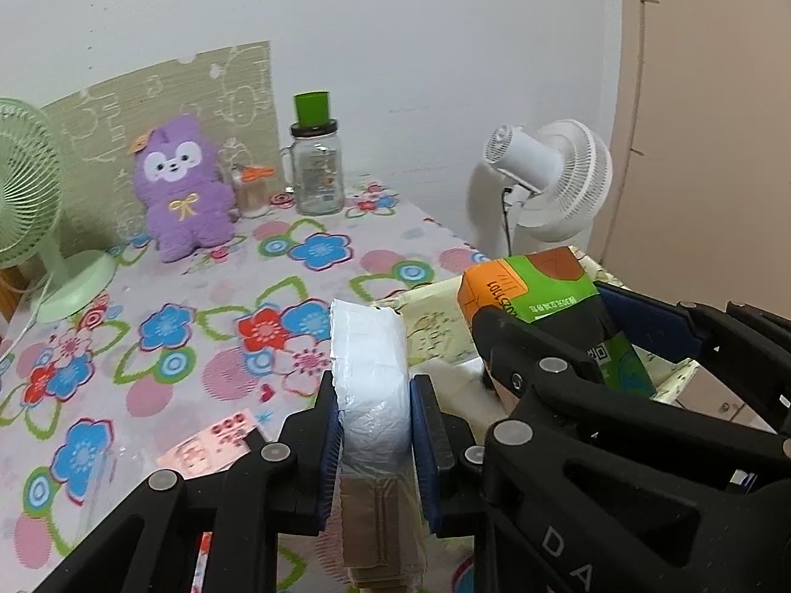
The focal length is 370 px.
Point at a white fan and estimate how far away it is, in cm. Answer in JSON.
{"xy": [564, 163], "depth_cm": 67.2}
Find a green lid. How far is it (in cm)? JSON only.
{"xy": [313, 103], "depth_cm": 47.3}
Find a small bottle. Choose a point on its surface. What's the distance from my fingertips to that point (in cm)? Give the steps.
Where the fingertips would meet: at (371, 383), depth ≈ 13.1 cm
Small bottle: at (316, 147), depth ≈ 50.5 cm
Ahead = object depth - fingertip depth = 50.5 - 13.1 = 37.4 cm
Right of the fingertips ≈ -8.1 cm
Down from the fingertips ≈ -23.6 cm
Distance = √(ahead² + right² + down²) = √(37.4² + (-8.1)² + (-23.6)²) = 45.0 cm
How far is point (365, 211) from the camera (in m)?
0.569
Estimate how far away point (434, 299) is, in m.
0.246
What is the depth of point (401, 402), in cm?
10.1
